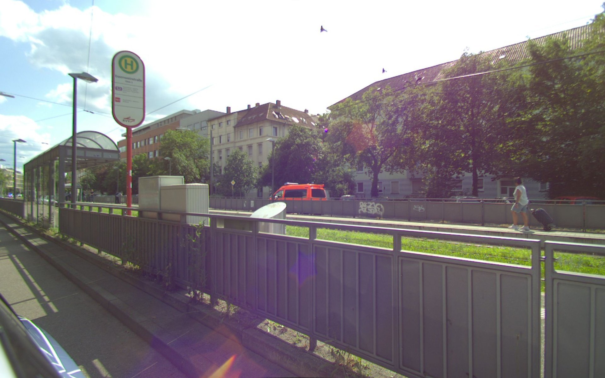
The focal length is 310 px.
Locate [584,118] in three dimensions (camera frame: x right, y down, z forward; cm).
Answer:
(1630, -386, 1788)

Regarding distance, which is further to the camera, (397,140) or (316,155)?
(316,155)

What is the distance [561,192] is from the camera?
1956 centimetres

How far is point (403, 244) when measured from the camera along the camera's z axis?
9.10 meters

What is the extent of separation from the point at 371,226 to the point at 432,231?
2.32m

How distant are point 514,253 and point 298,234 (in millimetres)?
6354

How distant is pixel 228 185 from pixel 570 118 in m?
30.1

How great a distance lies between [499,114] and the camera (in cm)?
2101

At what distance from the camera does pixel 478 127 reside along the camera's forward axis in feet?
67.3

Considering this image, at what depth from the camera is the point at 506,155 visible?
68.4 feet

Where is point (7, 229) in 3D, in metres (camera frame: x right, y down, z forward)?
(-12.41, 1.74, 13.42)

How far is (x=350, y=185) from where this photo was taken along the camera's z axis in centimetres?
3598

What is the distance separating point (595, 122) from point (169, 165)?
4601cm

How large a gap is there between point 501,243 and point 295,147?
24.9 m

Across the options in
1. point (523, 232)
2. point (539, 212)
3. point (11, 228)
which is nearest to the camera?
point (523, 232)

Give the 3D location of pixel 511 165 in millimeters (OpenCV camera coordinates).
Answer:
(13604, -1392, 20040)

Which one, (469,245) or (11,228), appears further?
(11,228)

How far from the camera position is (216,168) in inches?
2242

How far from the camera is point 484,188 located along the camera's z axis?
34331 millimetres

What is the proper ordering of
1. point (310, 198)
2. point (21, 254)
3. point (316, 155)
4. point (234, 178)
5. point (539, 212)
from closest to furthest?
point (21, 254), point (539, 212), point (310, 198), point (316, 155), point (234, 178)

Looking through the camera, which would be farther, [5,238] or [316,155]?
[316,155]

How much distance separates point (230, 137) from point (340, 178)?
3913 centimetres

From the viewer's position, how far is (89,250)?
6.62 meters
